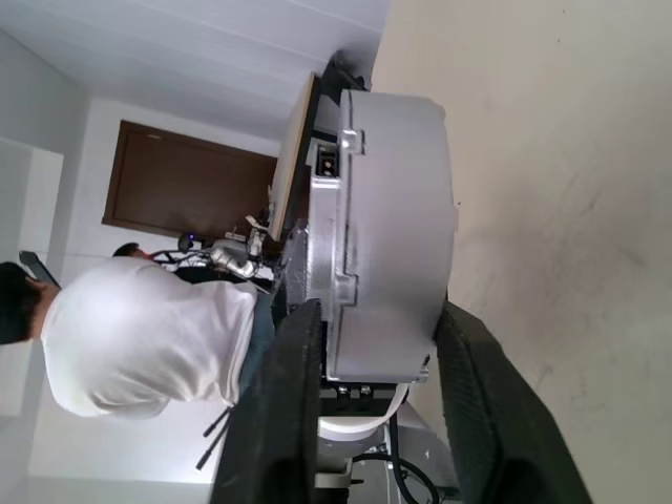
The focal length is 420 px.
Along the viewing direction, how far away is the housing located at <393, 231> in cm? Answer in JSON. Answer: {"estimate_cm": 8.6}
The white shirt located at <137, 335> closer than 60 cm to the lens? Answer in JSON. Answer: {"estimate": false}
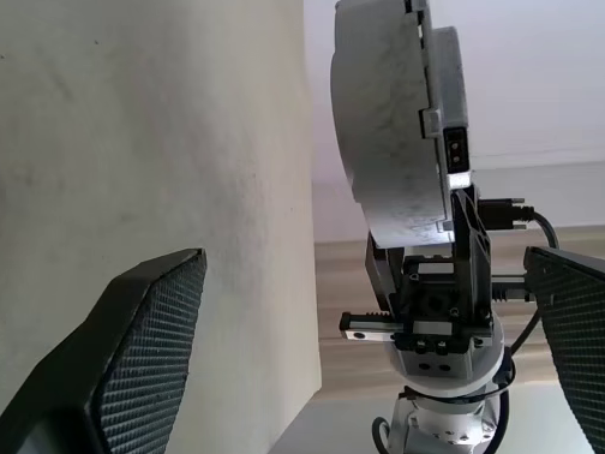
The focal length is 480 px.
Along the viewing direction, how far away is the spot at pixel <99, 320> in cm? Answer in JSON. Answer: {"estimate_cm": 6.9}
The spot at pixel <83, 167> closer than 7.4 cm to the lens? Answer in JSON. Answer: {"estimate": false}
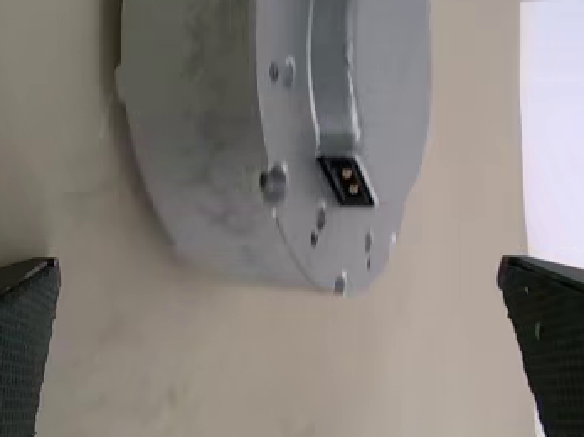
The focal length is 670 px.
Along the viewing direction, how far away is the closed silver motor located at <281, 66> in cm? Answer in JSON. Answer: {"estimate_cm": 10.8}
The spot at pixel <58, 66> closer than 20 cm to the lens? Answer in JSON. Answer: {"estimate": true}
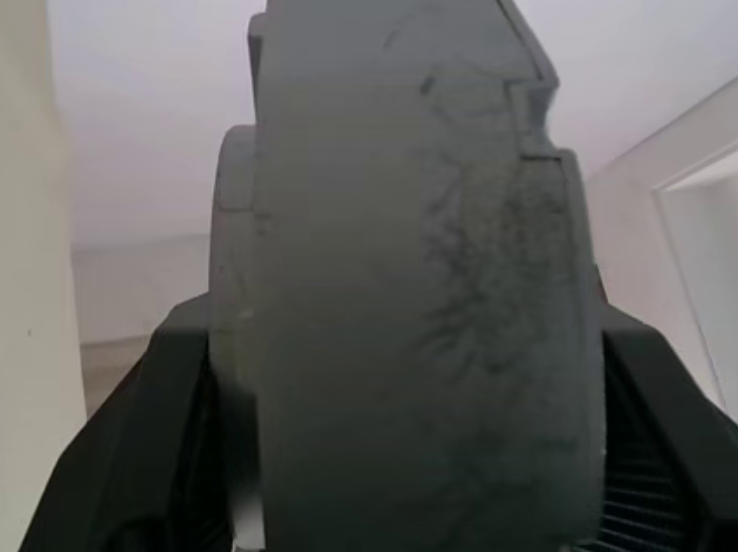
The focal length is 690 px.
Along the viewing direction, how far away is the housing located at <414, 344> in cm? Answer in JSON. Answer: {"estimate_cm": 6.4}
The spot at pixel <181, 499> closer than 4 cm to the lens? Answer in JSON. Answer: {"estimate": false}
